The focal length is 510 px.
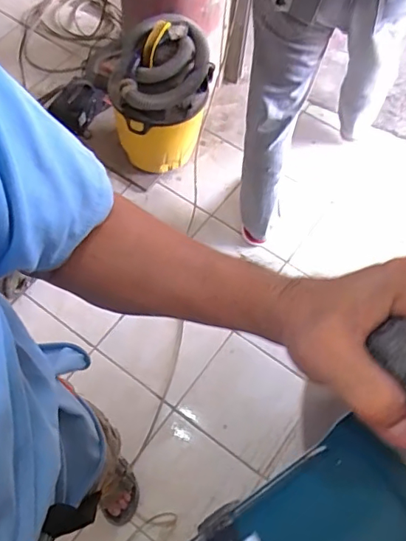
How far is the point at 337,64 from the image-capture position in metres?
2.09

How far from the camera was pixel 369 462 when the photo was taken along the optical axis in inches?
11.21

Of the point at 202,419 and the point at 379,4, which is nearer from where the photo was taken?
the point at 379,4

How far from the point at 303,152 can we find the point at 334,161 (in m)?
0.12

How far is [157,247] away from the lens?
15.21 inches

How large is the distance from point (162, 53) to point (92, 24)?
0.82m

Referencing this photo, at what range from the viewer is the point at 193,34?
1477mm

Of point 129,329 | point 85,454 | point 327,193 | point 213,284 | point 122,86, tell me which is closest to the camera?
point 213,284

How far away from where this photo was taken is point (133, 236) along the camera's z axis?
1.299 feet

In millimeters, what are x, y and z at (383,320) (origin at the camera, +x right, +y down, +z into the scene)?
(90, 25, 260)

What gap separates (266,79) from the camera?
4.206 feet

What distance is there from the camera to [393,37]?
4.256 feet

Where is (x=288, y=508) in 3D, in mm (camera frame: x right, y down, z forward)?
(50, 140, 296)

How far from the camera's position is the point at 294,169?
184.3 cm

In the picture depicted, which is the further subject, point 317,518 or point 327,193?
point 327,193

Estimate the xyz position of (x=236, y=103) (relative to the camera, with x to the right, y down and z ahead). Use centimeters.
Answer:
(12.9, -65.8, 204.8)

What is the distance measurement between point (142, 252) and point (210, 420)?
110.6 cm

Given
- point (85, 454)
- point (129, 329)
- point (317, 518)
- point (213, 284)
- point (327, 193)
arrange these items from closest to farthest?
point (317, 518)
point (213, 284)
point (85, 454)
point (129, 329)
point (327, 193)

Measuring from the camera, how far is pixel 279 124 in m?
1.36

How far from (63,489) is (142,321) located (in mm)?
1006

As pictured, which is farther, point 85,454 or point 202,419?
point 202,419

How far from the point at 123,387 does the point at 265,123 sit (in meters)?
0.83

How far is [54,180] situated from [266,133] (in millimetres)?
1140
